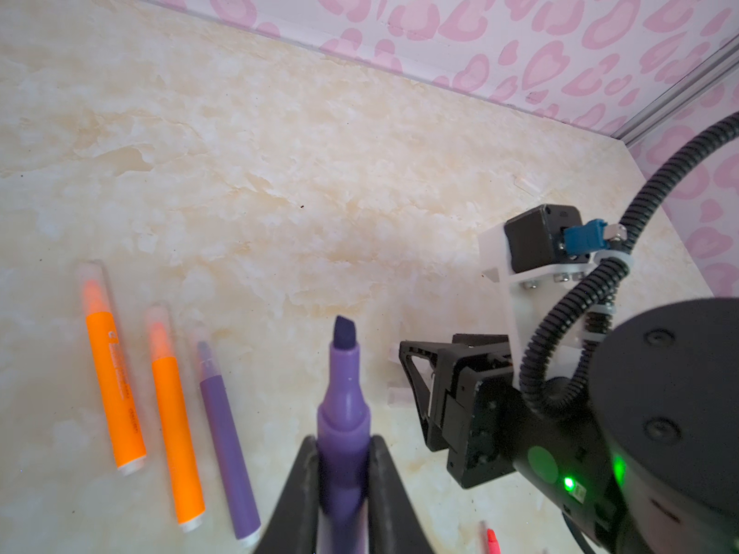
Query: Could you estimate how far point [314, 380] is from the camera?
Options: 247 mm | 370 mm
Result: 247 mm
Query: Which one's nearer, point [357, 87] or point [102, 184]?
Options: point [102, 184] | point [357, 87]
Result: point [102, 184]
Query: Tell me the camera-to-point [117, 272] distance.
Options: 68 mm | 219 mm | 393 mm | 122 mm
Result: 219 mm
